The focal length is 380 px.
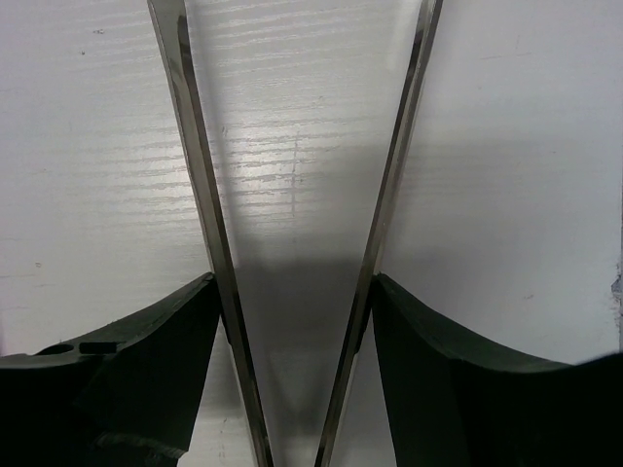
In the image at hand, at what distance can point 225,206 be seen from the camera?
149 millimetres

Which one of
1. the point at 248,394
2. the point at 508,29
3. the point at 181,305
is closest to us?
the point at 181,305

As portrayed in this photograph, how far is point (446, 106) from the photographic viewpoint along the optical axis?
14.1 cm

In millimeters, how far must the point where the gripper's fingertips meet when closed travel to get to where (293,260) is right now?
9

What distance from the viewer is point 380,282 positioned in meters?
0.134

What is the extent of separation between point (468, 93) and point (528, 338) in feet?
0.326

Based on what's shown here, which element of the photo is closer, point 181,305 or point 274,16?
point 181,305

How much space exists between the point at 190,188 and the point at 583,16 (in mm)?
157

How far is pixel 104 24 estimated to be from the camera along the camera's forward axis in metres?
0.140

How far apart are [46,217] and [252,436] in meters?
0.125

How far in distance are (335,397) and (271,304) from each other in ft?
0.159

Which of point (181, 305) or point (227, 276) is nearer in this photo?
point (181, 305)

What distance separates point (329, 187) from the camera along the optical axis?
14.7 centimetres

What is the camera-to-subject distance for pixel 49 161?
0.149m

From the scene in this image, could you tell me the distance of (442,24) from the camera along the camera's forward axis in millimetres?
137

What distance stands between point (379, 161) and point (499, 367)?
0.098 m

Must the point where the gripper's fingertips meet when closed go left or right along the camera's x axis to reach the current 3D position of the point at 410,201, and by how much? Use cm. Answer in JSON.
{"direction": "right", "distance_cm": 4.4}

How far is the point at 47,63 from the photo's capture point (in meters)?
0.143

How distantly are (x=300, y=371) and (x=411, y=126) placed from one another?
0.351 ft

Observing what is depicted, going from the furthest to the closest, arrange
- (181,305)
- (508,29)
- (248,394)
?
(248,394), (508,29), (181,305)

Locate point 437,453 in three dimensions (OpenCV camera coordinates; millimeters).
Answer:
(25, 43, 76)

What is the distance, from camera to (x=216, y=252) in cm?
15.0

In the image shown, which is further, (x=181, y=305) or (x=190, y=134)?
(x=190, y=134)

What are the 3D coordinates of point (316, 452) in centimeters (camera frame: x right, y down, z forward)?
(0.2, 9.2, 16.4)

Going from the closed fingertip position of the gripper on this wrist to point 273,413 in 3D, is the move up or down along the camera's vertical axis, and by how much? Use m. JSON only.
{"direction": "down", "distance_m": 0.058}

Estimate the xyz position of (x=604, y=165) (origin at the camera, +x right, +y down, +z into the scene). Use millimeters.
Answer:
(111, -28, 142)

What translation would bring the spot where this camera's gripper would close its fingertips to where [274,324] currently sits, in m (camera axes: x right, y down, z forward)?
(-0.009, 0.018, 0.006)
